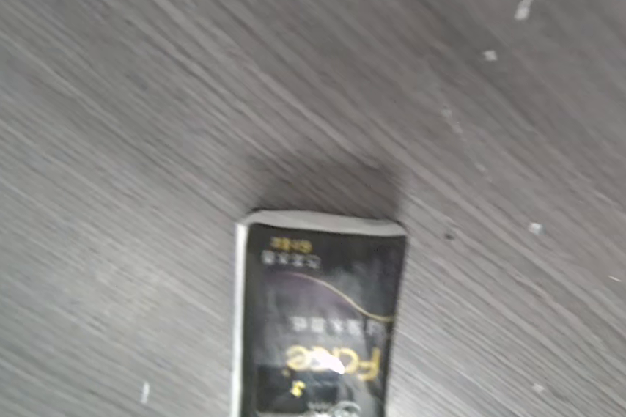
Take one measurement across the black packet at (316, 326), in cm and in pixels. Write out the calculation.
Actual size ≈ 4.5 cm
Opposite edges: (233, 323), (394, 330)
Size in the image = sqrt((394 - 233)^2 + (330 - 323)^2) = 161 px
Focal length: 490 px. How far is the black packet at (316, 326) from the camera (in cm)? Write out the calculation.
Depth = focal length * actual size / size in the image = 490 * 4.5 / 161 = 13.7 cm
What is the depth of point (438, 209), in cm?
15.9
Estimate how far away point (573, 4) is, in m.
0.151
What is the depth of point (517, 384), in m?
0.178
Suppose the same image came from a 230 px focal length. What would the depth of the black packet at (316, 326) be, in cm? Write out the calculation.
Depth = focal length * actual size / size in the image = 230 * 4.5 / 161 = 6.4 cm
